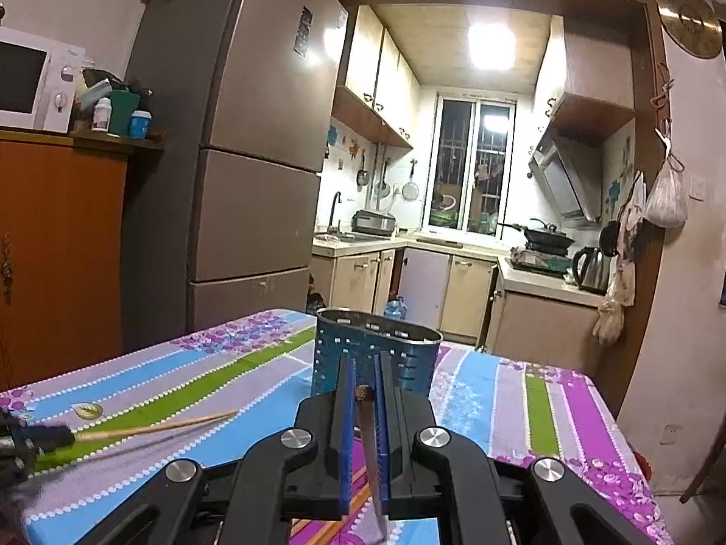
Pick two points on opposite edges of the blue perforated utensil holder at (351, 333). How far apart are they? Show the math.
Real span ≈ 14.2 cm
Edge pixels: (314, 350), (435, 359)
Span in the image = √((435 − 314)² + (359 − 350)²) = 121 px
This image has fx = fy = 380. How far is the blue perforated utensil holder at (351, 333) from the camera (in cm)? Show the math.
Depth = focal length × real span ÷ span in the image = 380 × 14.2 ÷ 121 = 44.6 cm
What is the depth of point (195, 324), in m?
0.92
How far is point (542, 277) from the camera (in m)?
1.82
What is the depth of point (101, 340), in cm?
87.7
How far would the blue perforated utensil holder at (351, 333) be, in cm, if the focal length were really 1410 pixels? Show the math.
Depth = focal length × real span ÷ span in the image = 1410 × 14.2 ÷ 121 = 165.5 cm
